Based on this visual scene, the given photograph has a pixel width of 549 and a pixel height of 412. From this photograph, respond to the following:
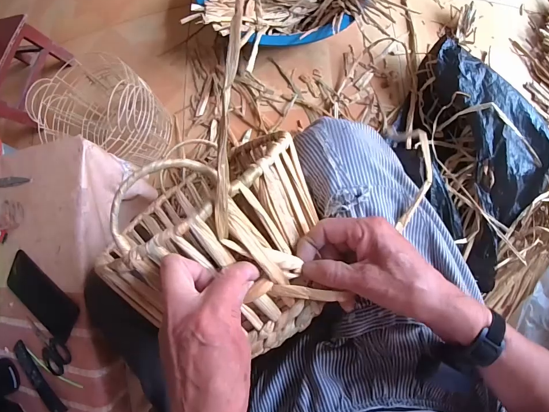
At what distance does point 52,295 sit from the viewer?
0.462 m

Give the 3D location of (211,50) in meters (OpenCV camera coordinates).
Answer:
(-0.174, -0.450, 0.935)

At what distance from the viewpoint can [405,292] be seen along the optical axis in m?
0.276

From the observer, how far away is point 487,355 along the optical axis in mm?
264

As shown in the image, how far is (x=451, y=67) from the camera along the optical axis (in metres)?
0.703

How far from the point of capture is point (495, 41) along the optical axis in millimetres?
825

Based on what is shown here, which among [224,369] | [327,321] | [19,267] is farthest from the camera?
[19,267]

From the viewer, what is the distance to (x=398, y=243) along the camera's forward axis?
0.291m

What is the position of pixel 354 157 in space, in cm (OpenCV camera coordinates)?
(9.0, -5.6, 38.9)

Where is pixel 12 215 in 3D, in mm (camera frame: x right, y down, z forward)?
(-438, 7, 475)

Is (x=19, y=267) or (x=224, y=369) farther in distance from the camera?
(x=19, y=267)

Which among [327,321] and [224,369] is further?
[327,321]

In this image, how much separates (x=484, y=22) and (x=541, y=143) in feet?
1.371

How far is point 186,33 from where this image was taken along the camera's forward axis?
95.4cm

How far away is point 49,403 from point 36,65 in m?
0.941

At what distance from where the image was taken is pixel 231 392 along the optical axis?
0.233 m

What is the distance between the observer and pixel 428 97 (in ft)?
2.606

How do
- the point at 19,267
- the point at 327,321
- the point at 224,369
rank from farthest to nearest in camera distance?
1. the point at 19,267
2. the point at 327,321
3. the point at 224,369

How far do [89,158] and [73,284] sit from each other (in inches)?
7.74

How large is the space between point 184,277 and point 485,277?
2.293ft

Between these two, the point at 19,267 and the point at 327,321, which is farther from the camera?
the point at 19,267

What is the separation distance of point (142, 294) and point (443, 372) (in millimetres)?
300

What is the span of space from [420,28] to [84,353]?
1098mm
